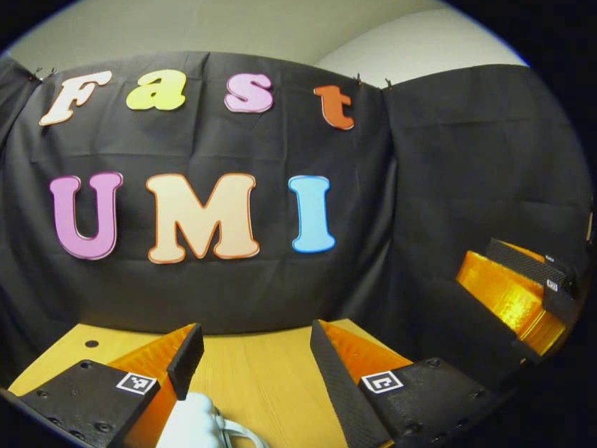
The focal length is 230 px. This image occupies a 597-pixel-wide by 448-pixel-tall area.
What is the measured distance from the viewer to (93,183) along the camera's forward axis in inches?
18.20

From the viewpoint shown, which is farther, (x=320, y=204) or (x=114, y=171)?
(x=320, y=204)

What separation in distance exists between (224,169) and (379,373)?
2.286 feet

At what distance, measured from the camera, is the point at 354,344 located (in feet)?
0.357

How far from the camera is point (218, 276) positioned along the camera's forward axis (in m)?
0.636

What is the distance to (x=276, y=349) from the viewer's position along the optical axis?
1.929 feet

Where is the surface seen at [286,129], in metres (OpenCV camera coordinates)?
(-0.030, -0.385, 0.757)

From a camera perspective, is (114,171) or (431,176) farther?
(431,176)

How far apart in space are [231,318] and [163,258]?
1.006 feet

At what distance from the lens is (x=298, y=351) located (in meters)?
0.585

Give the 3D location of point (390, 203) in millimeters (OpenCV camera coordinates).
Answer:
(386, -99, 891)

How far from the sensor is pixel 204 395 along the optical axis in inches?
13.50

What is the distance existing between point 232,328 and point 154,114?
33.98 inches

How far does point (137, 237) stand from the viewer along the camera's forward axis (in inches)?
21.15

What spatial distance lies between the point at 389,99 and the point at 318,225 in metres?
0.827

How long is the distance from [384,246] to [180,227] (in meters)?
0.780

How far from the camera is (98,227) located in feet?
1.563

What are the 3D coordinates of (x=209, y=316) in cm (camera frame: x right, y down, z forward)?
(-27.3, 33.7, 62.6)

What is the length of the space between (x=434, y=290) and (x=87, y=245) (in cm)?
115.9

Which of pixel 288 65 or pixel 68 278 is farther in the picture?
pixel 288 65

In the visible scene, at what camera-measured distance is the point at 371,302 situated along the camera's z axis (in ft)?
2.880
